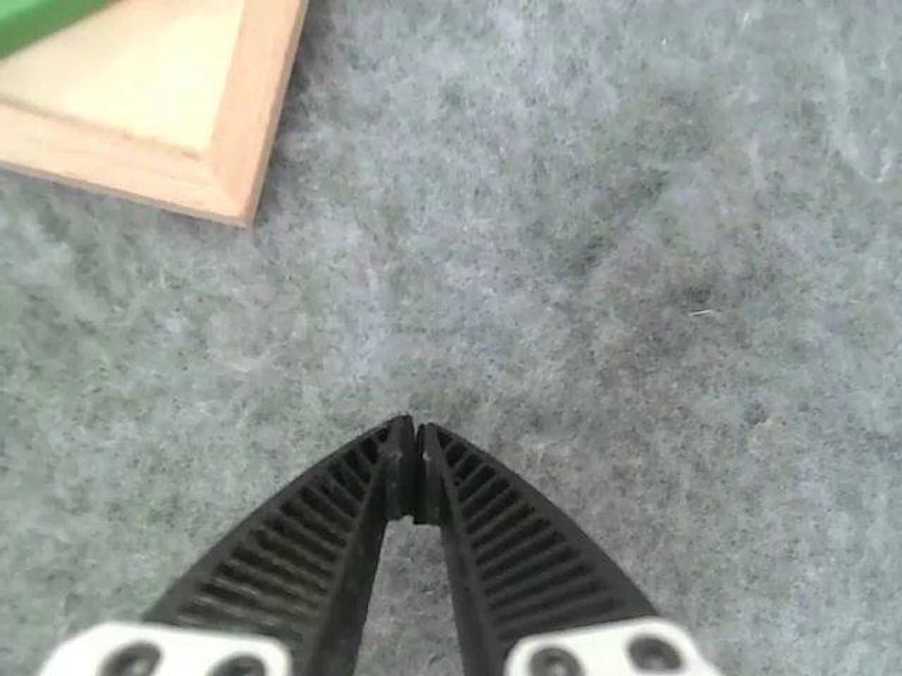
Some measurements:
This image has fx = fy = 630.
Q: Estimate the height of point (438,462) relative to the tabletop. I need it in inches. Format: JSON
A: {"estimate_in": 0.8}
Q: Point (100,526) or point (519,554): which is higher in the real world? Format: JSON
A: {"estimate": "point (519,554)"}
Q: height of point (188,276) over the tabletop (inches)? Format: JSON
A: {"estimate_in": 0.0}
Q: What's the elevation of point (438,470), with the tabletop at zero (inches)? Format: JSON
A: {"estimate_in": 0.9}
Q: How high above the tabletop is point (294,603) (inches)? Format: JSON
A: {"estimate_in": 1.9}
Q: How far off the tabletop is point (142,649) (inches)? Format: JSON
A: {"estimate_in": 2.2}
